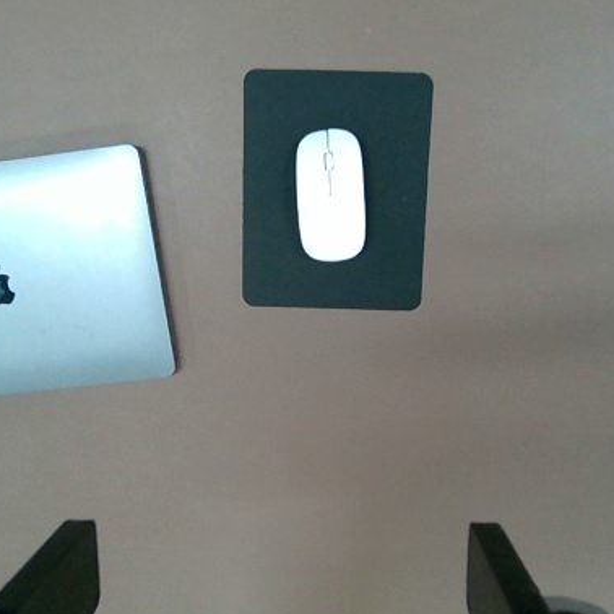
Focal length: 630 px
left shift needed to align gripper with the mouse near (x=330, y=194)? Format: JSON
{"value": false}
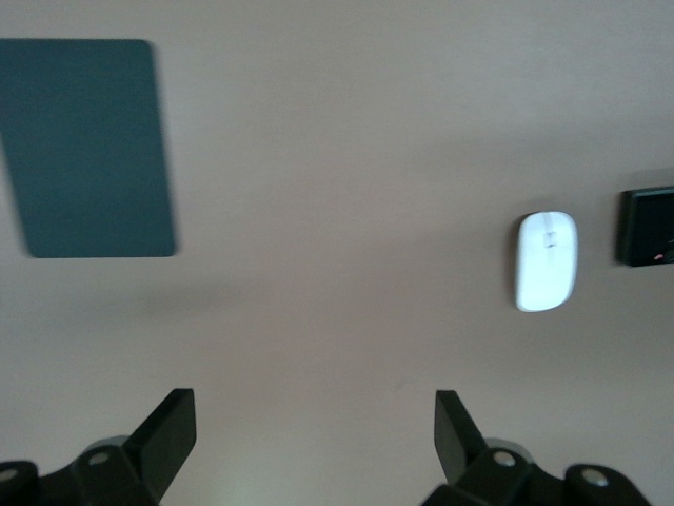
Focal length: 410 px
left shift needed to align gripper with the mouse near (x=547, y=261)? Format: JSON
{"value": false}
